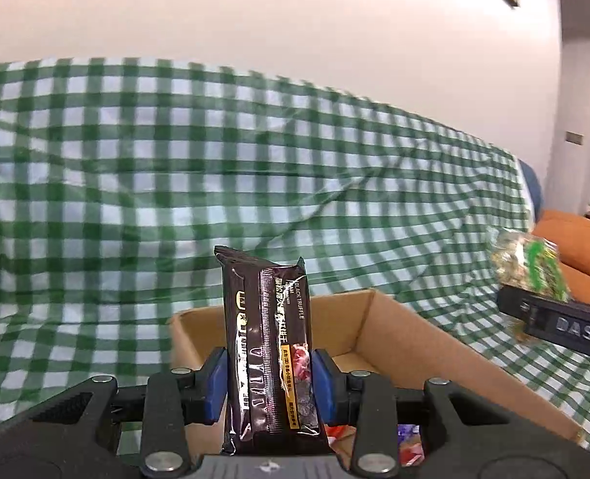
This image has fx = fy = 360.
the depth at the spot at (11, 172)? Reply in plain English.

Looks like 40.7 cm.

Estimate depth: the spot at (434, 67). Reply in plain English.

Maybe 103.1 cm.

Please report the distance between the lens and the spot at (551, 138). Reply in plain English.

That's 166.6 cm.

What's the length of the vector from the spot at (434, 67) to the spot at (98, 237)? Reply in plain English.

109.0 cm

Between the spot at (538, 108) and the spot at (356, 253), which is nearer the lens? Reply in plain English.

The spot at (356, 253) is closer to the camera.

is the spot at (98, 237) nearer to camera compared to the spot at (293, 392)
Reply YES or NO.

NO

